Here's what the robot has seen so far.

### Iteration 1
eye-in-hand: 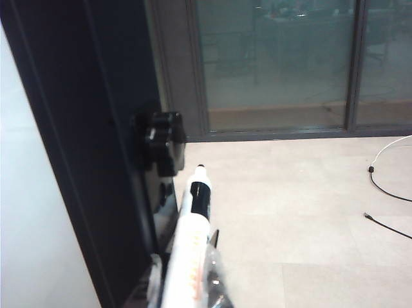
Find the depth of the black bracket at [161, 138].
Looks like 0.09 metres.
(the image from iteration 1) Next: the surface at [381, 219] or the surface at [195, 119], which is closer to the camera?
I'd say the surface at [381, 219].

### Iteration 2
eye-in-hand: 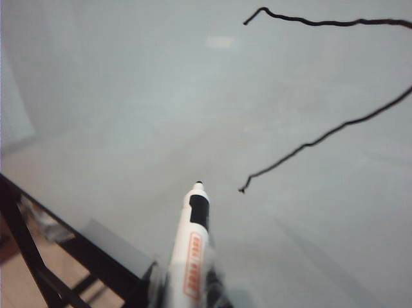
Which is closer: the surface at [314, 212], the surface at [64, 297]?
I'd say the surface at [314, 212].
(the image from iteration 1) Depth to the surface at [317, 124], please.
Close to 2.14 metres.
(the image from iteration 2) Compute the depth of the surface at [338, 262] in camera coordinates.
Approximately 0.22 metres.

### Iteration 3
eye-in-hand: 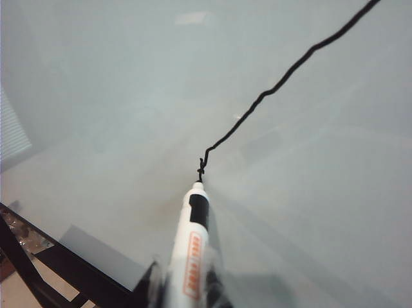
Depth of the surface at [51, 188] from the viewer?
Its depth is about 0.41 metres.
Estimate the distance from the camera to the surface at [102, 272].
I'd say 0.43 metres.
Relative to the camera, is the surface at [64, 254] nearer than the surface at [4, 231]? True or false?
True.

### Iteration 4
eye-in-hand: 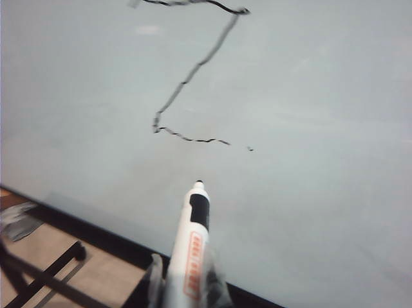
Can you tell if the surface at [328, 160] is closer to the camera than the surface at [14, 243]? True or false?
True.
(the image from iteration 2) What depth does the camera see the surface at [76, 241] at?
About 0.52 metres.
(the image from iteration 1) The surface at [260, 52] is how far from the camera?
It's about 1.95 metres away.
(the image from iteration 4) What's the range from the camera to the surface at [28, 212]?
It's 0.59 metres away.
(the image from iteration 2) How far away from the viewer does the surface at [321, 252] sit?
Depth: 0.23 metres.
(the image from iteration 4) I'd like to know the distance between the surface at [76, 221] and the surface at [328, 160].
Roughly 0.49 metres in a straight line.
